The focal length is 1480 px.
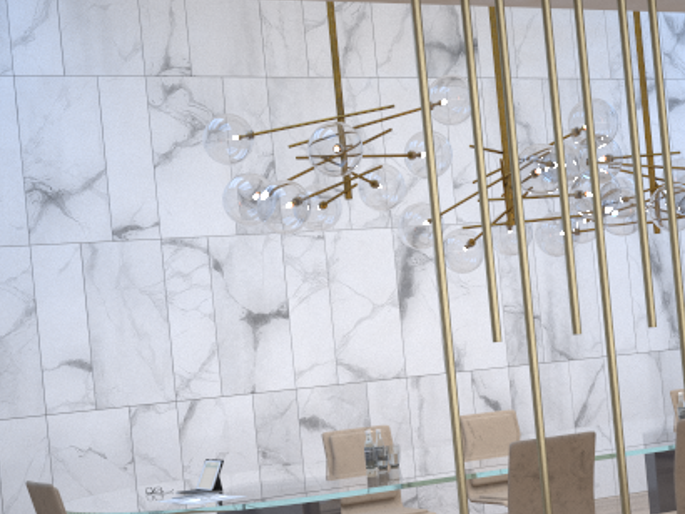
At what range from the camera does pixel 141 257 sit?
11.4 meters

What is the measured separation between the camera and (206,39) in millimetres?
11777

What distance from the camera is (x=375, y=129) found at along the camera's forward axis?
12.3 meters

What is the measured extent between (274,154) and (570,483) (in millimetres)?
5474

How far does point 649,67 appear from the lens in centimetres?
1363

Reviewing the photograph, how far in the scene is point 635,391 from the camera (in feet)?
43.4

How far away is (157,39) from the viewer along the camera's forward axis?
38.1 ft

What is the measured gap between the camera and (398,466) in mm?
8139

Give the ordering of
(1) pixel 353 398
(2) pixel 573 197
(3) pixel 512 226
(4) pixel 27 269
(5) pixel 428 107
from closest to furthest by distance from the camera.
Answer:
(5) pixel 428 107, (2) pixel 573 197, (3) pixel 512 226, (4) pixel 27 269, (1) pixel 353 398

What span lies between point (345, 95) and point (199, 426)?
2.97 metres

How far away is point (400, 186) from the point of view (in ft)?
28.8

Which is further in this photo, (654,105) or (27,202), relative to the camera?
(654,105)

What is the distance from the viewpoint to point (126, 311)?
37.0 feet

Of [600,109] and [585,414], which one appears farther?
[585,414]

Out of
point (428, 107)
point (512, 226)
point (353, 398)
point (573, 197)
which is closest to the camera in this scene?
point (428, 107)

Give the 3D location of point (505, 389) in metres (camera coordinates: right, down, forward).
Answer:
(1.40, 1.14, 12.63)

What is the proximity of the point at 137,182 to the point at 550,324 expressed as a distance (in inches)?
152

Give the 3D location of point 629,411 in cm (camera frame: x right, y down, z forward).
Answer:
(258, 139, 1316)

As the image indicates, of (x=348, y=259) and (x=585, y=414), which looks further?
(x=585, y=414)

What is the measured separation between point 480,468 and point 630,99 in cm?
390

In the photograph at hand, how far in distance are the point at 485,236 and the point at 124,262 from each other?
7.90 metres

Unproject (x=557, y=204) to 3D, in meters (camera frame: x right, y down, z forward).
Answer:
(1.90, -0.46, 13.05)

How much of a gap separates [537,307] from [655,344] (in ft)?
4.31
